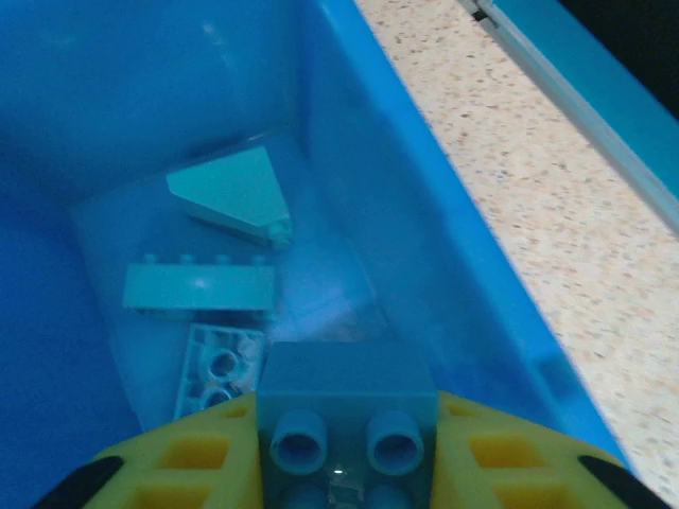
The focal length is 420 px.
1. Work out how far the gripper fingertips are from the light blue lego seen at (345,387).
Options: 3.4 centimeters | 5.1 centimeters | 2.3 centimeters | 7.5 centimeters
2.3 centimeters
